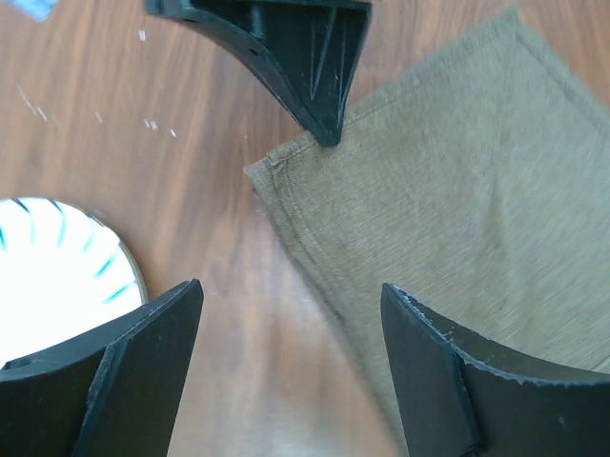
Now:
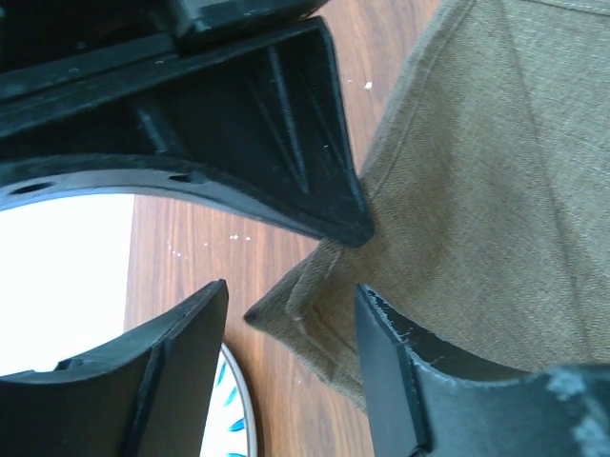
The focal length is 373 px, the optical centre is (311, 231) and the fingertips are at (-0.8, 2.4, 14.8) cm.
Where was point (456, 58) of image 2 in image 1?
[469, 67]
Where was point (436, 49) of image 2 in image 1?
[458, 54]
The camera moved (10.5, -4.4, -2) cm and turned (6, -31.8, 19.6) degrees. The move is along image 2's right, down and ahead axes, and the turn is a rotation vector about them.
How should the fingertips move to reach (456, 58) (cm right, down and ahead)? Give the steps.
Same point in image 1: (469, 67)
Lens distortion: small
With the camera's turn undone = (469, 67) rotated by (-6, 31.8, -19.6) degrees = (696, -56)
Shift in x = 696 - 456 = 240 px
Pixels from centre = 696 - 311 = 385 px
Depth = (focal length * move right - pixels from centre * move ahead) / shift = (373 * 10.5 - 385 * (-2)) / 240 = (3916.5 - (-770)) / 240 = 4686.5 / 240 = 19.5 cm
Right of the camera: about 7.7 cm
Down from the camera: about -9.2 cm
From the fingertips = (right, down, depth) - fingertips = (7.7, -9.2, 19.5) - (-0.8, 2.4, 14.8) = (8.5, -11.6, 4.7) cm
Between the fingers? no
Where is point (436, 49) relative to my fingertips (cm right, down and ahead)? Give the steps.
Same point in image 1: (458, 54)
Lens distortion: small
With the camera's turn undone = (458, 54) rotated by (-6, 31.8, -19.6) degrees = (668, -59)
Shift in x = 668 - 436 = 232 px
Pixels from centre = 668 - 311 = 357 px
Depth = (focal length * move right - pixels from centre * move ahead) / shift = (373 * 10.5 - 357 * (-2)) / 232 = (3916.5 - (-714)) / 232 = 4630.5 / 232 = 20.0 cm
Right of the camera: about 6.8 cm
Down from the camera: about -9.9 cm
From the fingertips = (right, down, depth) - fingertips = (6.8, -9.9, 20.0) - (-0.8, 2.4, 14.8) = (7.6, -12.3, 5.2) cm
Between the fingers? no
